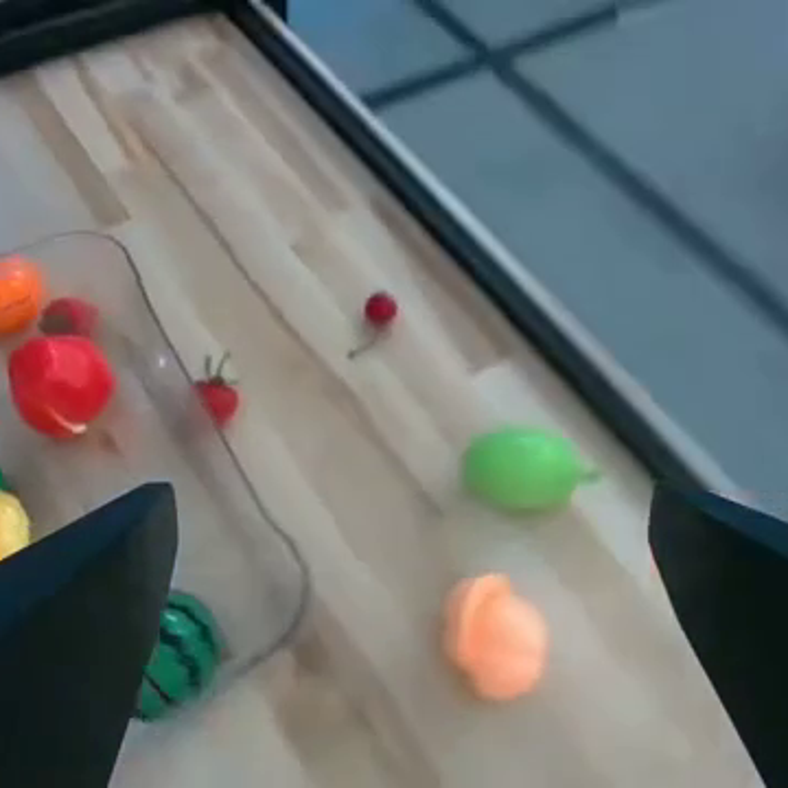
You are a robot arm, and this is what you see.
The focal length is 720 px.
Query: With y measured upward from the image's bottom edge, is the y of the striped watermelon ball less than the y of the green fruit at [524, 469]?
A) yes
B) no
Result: A
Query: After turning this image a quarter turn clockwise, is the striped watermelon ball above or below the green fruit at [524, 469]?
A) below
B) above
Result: B
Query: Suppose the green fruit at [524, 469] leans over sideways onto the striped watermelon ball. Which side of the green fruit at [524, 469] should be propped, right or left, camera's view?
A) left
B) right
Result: A
